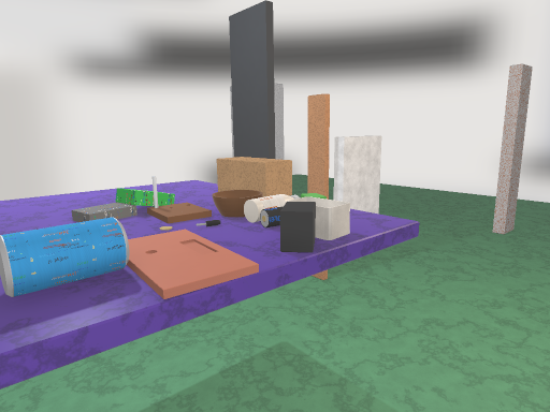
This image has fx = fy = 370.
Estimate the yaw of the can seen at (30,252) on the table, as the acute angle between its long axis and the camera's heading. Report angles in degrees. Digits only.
48
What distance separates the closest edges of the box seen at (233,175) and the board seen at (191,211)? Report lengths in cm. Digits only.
12
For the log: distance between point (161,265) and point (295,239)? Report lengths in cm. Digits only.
18
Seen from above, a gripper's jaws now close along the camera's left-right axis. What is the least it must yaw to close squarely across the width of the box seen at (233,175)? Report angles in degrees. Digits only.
41
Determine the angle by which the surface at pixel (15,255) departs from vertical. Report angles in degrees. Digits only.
31
